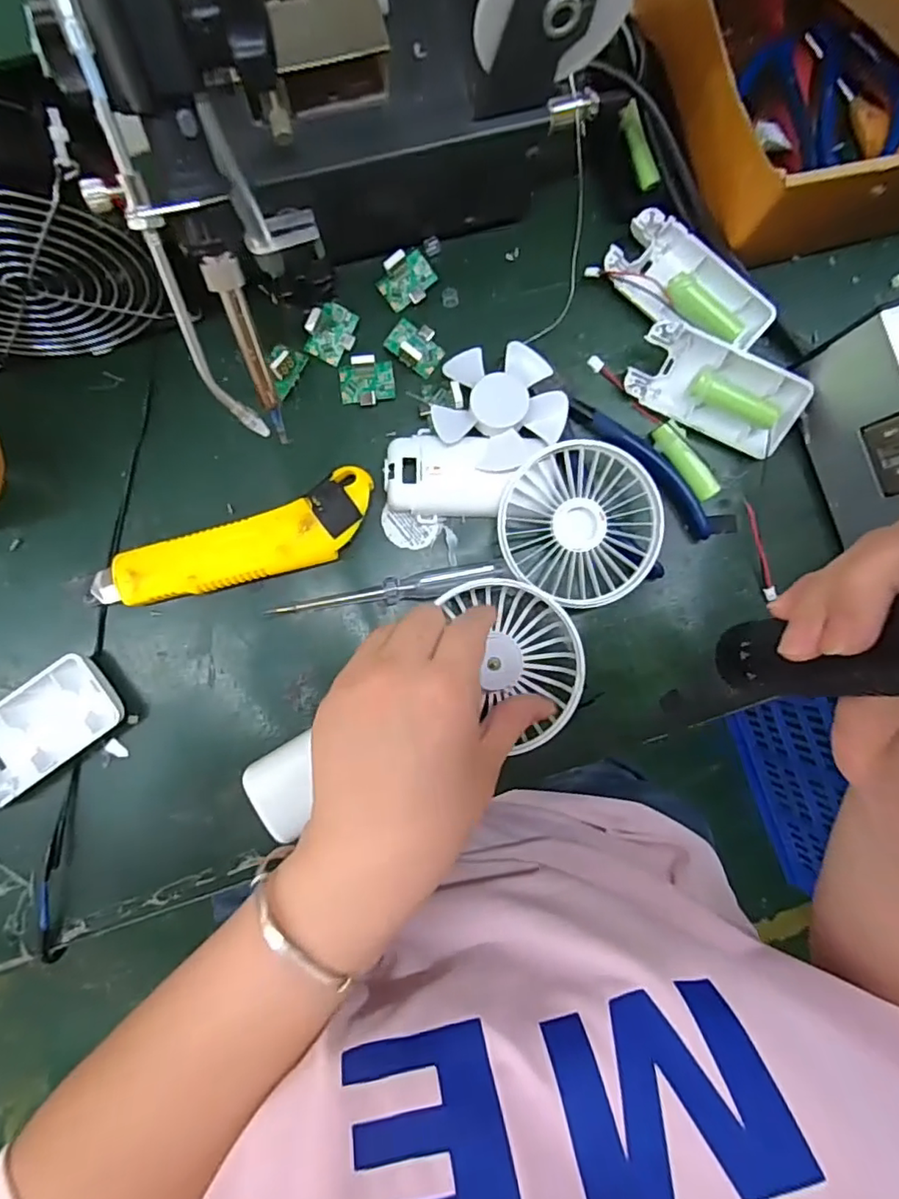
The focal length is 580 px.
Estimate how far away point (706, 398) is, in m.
0.311
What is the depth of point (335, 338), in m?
0.312
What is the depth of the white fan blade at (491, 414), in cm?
32.2
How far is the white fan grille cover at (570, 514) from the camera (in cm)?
32.2
